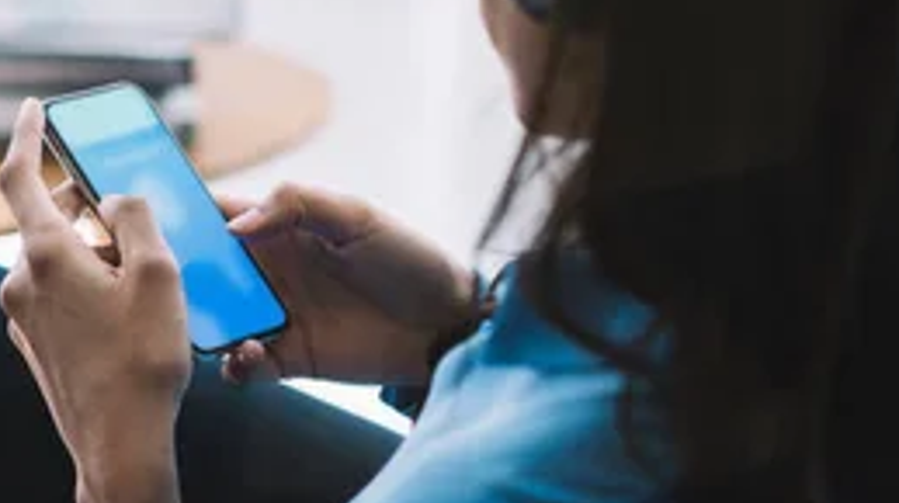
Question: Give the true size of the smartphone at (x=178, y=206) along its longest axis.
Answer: About 0.15 m

